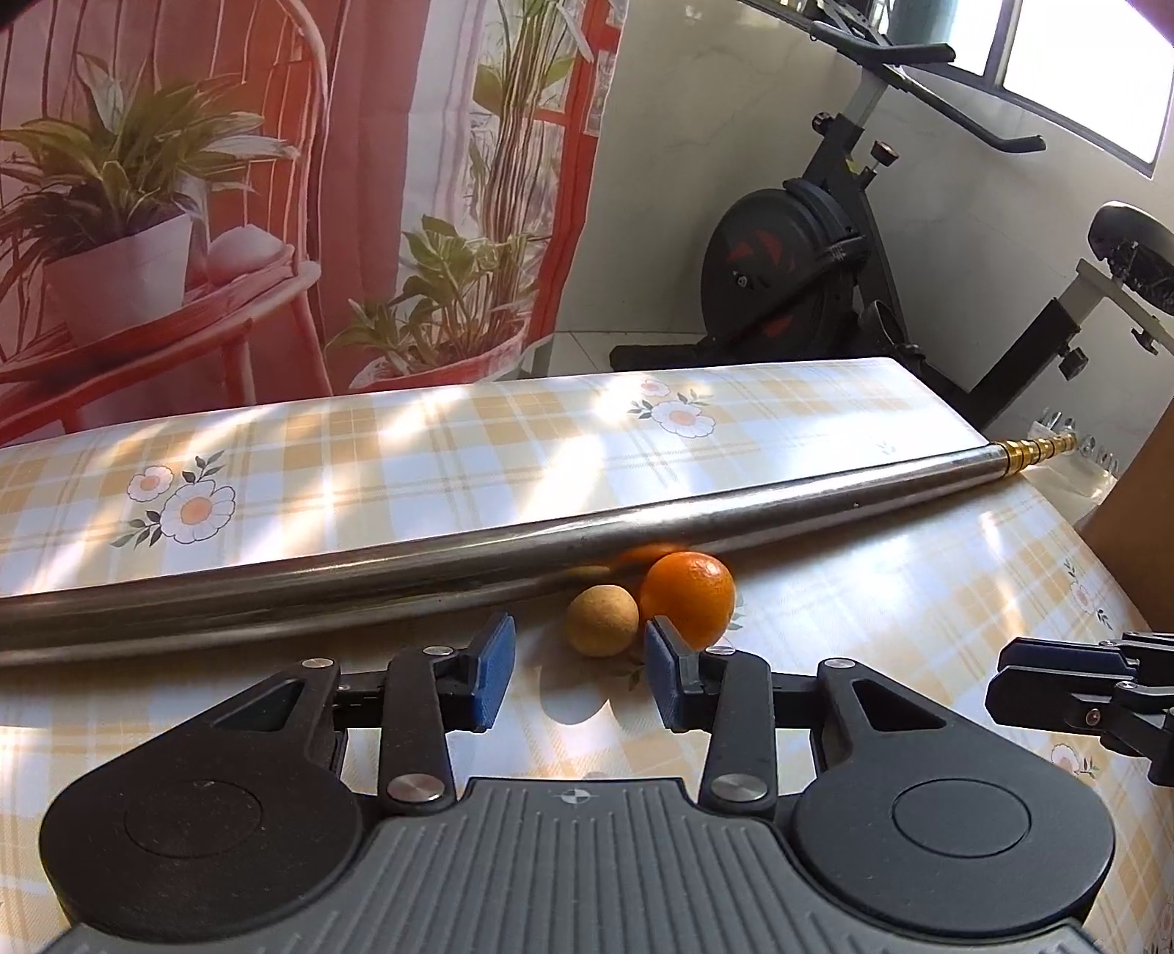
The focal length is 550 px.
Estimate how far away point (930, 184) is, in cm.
86.5
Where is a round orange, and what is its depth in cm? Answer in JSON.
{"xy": [688, 600], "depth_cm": 18.0}
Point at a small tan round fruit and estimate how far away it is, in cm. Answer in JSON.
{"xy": [602, 621], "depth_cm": 17.6}
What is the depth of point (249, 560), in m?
0.19
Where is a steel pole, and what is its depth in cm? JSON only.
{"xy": [441, 569], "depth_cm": 17.4}
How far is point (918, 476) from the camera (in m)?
0.27
